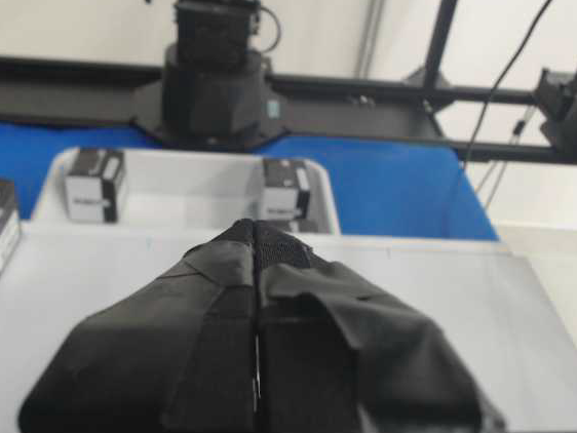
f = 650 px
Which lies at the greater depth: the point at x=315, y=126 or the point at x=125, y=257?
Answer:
the point at x=315, y=126
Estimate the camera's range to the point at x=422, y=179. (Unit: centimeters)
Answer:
about 77.2 cm
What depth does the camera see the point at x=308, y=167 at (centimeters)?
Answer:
about 70.2 cm
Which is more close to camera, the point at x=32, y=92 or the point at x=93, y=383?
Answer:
the point at x=93, y=383
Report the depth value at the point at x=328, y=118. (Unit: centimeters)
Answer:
about 87.3 cm
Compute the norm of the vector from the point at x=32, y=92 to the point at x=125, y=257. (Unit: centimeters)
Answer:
about 42.9 cm
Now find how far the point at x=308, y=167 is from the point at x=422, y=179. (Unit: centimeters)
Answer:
about 15.3 cm
